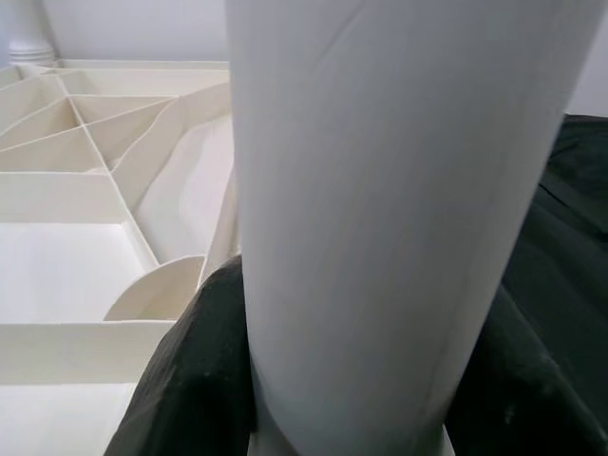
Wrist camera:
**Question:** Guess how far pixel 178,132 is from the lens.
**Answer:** Pixel 178,132 sits about 36.6 centimeters away.

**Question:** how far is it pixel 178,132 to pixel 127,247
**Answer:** About 17.7 centimeters, straight-line.

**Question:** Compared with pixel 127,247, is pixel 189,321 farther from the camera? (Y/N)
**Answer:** N.

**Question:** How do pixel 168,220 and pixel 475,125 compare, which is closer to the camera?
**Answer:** Looks like pixel 475,125.

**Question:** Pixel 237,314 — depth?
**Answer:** Approximately 6.2 centimeters.

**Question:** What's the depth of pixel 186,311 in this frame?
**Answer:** Depth: 6.7 centimeters.

